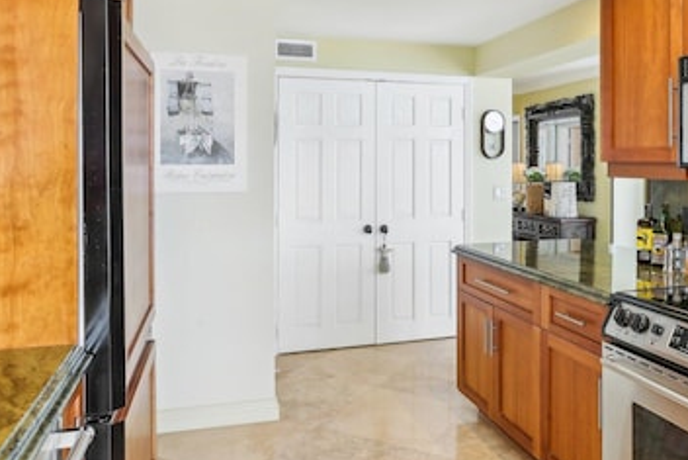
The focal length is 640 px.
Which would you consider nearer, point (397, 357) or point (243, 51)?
point (243, 51)

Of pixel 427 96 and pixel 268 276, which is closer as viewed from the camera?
pixel 268 276

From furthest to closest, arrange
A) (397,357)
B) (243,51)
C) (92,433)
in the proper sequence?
(397,357)
(243,51)
(92,433)

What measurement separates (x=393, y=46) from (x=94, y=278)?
372 centimetres

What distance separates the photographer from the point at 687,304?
2114 mm

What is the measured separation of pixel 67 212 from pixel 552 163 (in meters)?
5.94

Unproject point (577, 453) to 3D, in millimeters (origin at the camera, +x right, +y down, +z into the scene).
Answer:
(932, 878, 2575)

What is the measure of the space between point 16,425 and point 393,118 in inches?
153

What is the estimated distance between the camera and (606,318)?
231 centimetres

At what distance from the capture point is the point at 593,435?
97.3 inches

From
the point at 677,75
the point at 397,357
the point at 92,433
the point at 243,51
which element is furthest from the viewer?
the point at 397,357

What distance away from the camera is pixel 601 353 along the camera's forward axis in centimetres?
238

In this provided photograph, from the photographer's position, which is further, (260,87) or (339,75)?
(339,75)

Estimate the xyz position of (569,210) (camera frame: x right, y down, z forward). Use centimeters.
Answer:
(174, -15, 482)

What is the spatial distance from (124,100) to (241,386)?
88.1 inches

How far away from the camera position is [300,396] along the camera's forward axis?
3.96m

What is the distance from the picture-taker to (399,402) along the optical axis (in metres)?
3.83

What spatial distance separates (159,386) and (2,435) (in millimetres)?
2422

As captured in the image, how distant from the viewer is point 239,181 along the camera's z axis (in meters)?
3.54

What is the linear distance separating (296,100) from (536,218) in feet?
9.67

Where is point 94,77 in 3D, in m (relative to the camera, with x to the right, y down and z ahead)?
(-0.64, -0.40, 1.69)

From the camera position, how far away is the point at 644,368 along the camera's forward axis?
211 cm

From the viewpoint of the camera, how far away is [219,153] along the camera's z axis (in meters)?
3.51
